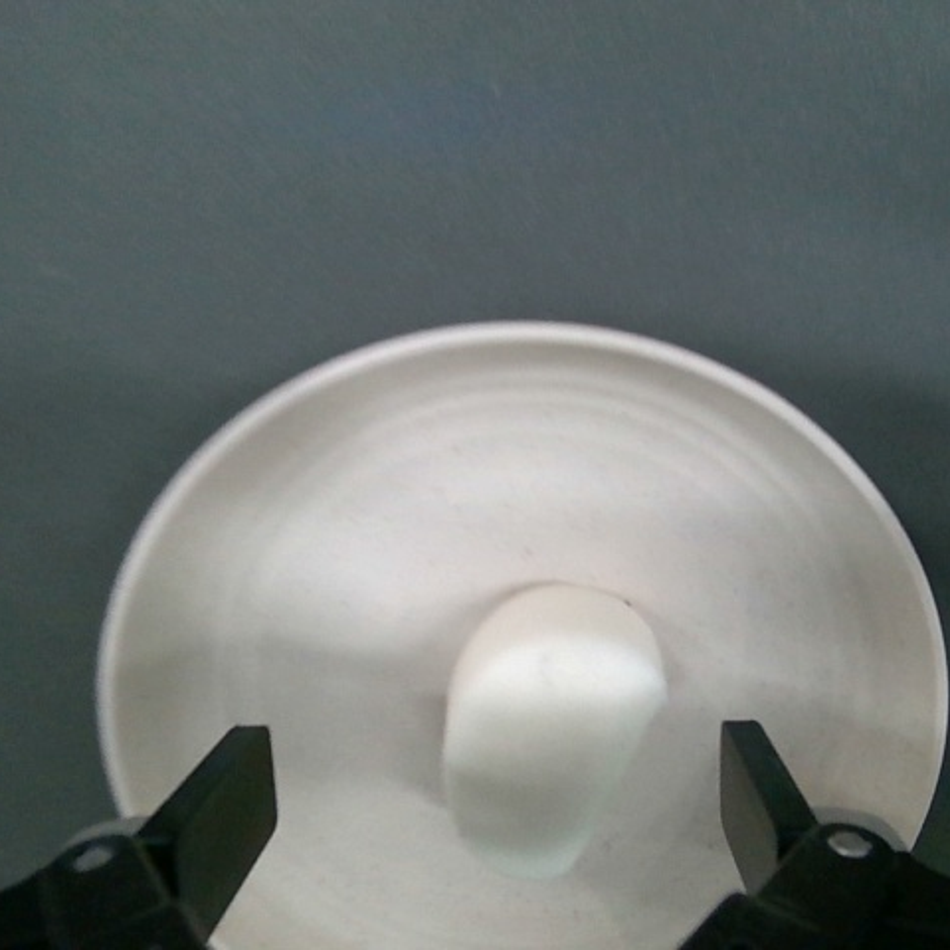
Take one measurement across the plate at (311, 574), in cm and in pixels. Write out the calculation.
True size ≈ 19.5 cm
Opposite edges: (103, 636), (941, 636)
Apparent size = 941 - 103 = 838 px
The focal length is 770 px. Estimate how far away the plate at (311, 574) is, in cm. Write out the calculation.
Distance from the camera = focal length * true size / apparent size = 770 * 19.5 / 838 = 17.9 cm
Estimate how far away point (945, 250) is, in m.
0.18
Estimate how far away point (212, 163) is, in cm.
17.8
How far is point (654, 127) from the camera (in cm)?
17.6
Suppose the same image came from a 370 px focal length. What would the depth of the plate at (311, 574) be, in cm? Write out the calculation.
Distance from the camera = focal length * true size / apparent size = 370 * 19.5 / 838 = 8.6 cm
